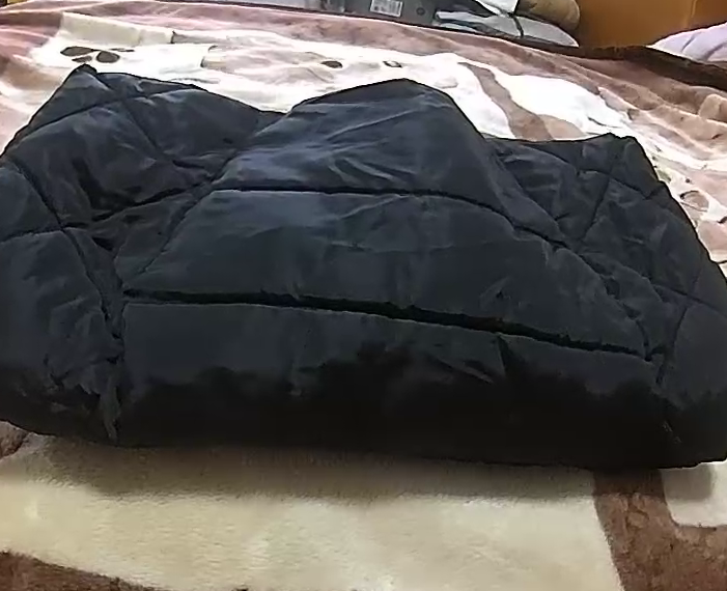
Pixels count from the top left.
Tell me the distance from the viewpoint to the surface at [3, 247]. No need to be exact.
That's 0.27 metres.
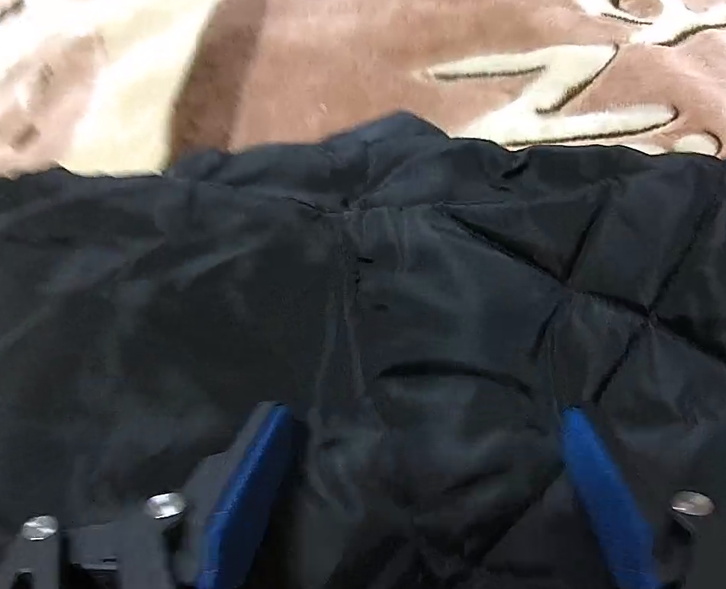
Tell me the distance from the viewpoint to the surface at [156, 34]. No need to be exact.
That's 0.36 metres.
